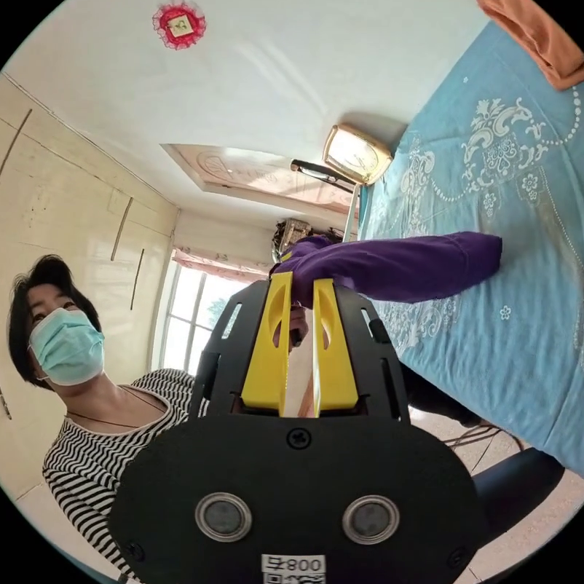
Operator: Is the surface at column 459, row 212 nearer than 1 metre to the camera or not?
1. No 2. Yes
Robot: 2
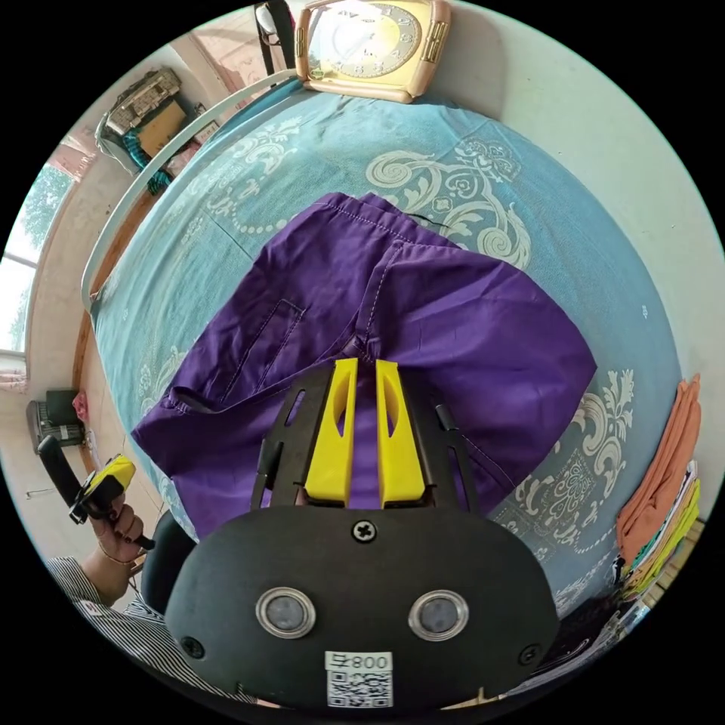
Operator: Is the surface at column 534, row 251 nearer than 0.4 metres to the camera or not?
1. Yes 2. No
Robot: 1
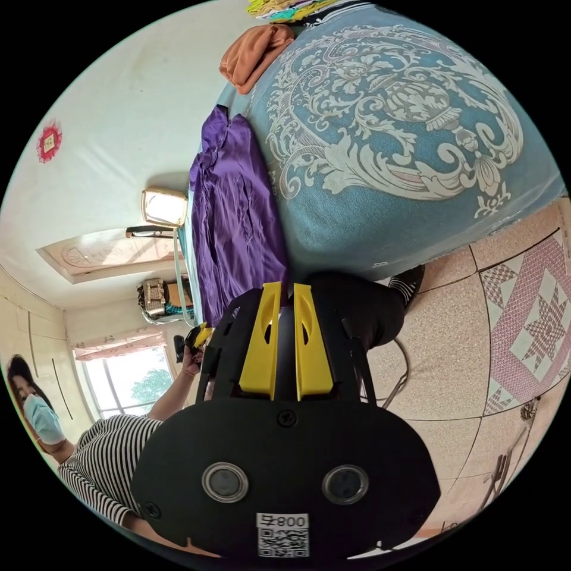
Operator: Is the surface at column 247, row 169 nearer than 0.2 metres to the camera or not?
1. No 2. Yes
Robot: 1
